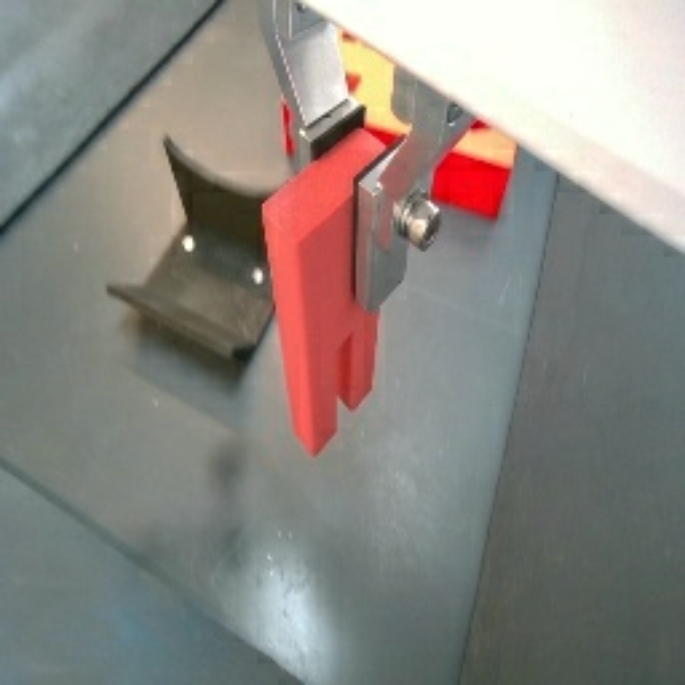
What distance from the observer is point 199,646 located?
0.25 metres

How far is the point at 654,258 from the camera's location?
293 millimetres

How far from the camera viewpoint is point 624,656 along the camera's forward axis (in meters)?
0.19

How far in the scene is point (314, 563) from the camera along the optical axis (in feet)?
0.93

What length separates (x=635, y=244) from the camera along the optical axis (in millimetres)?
311

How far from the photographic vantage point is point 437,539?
28.9cm

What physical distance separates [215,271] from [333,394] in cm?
24.4

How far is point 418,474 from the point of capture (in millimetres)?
308

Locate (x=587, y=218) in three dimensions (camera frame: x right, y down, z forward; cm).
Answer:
(22.3, -8.2, 36.6)

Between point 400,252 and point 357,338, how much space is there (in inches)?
1.57

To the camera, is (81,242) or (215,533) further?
(81,242)

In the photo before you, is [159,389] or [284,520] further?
[159,389]

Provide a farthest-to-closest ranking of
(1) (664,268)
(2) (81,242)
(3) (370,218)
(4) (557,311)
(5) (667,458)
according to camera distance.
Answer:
(2) (81,242) → (4) (557,311) → (1) (664,268) → (5) (667,458) → (3) (370,218)

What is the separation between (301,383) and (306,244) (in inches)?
2.05

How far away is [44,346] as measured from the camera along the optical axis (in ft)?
1.19

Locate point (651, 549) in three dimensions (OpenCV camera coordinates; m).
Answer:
(0.159, 0.078, 0.207)

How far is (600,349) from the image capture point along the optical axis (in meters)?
0.29

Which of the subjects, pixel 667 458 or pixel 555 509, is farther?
pixel 555 509

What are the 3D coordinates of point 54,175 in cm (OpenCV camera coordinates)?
(-30.7, -13.8, 45.4)

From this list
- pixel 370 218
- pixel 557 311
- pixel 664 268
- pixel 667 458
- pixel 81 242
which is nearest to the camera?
pixel 370 218

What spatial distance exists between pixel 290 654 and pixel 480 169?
33.7 cm

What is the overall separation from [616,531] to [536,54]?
22.9 centimetres

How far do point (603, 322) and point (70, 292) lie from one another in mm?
448
